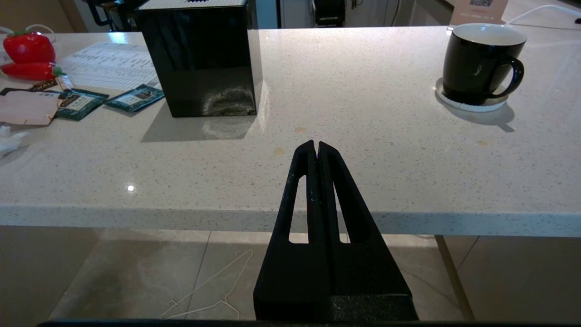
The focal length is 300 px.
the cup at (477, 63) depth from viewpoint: 39.3 centimeters
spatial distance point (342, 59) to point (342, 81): 9.6 centimeters
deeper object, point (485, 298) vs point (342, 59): point (485, 298)
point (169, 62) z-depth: 35.6 centimeters
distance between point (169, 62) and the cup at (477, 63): 39.8 centimeters
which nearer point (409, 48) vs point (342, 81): point (342, 81)
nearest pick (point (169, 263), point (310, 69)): point (310, 69)
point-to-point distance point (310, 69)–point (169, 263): 103.3 centimeters
